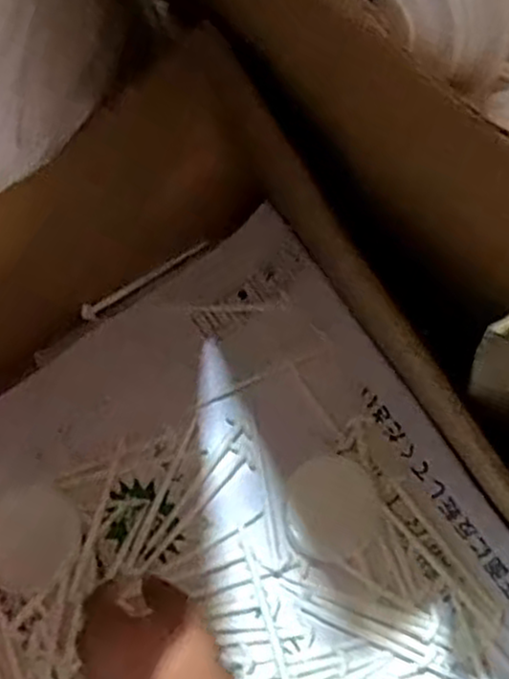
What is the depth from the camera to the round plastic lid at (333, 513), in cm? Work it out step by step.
Opposite edges: (334, 454), (335, 560)
Actual size across the line of sight ≈ 8.8 cm
Apparent size = √((335 - 334)² + (560 - 454)²) = 106 px
Focal length ≈ 760 px
Depth = focal length · actual size / apparent size = 760 · 8.8 / 106 = 63.1 cm
